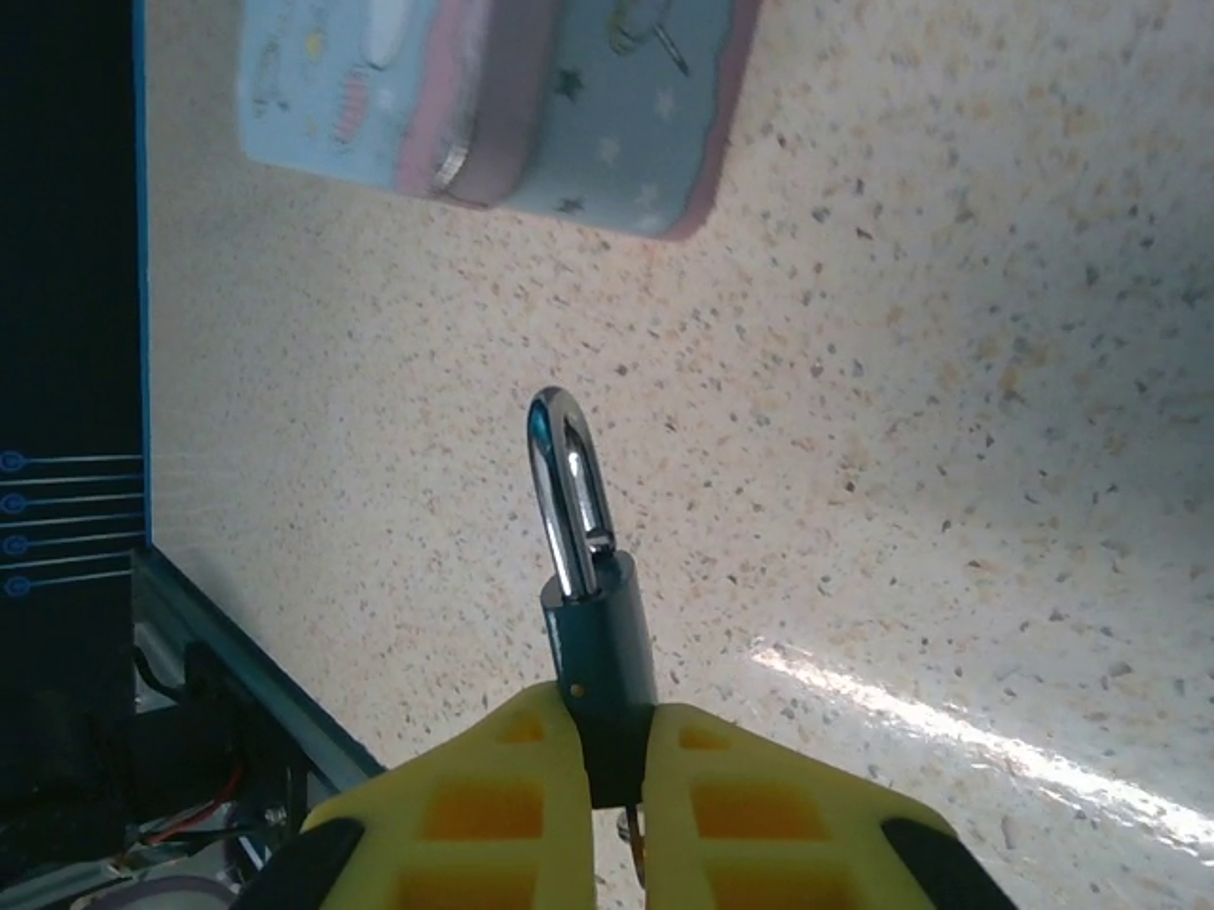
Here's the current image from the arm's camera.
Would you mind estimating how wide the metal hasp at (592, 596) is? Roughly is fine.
1cm
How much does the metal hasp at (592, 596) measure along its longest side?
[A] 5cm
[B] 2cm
[A] 5cm
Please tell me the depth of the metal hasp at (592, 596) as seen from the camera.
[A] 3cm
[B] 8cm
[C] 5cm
[B] 8cm
